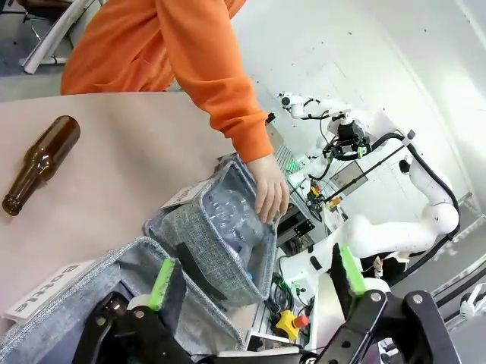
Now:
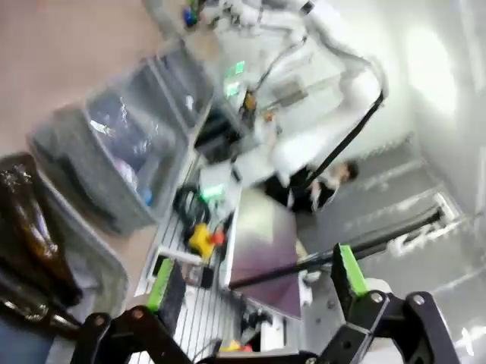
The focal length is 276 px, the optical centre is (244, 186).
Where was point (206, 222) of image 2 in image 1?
[290, 309]
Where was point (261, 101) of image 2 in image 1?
[325, 193]
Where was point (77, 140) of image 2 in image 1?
[196, 231]
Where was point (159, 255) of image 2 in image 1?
[251, 337]
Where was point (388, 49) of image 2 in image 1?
[432, 116]
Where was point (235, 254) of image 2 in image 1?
[318, 333]
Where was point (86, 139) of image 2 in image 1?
[204, 230]
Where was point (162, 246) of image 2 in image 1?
[253, 330]
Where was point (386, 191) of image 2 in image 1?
[456, 258]
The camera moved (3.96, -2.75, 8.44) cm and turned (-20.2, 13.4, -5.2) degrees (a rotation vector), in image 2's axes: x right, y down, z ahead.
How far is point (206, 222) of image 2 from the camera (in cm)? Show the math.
Match in image 1: (290, 309)
Lens distortion: too large to triangulate
Depth by eye ≈ 91.9 cm
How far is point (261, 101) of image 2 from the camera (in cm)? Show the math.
Match in image 1: (325, 193)
Lens distortion: small
With the camera's turn undone = (325, 193) rotated by (20.2, -13.4, 5.2) degrees = (264, 98)
Disparity in x = 264 − 261 = 3 px, too small to triangulate
Depth by eye ≈ 258.9 cm
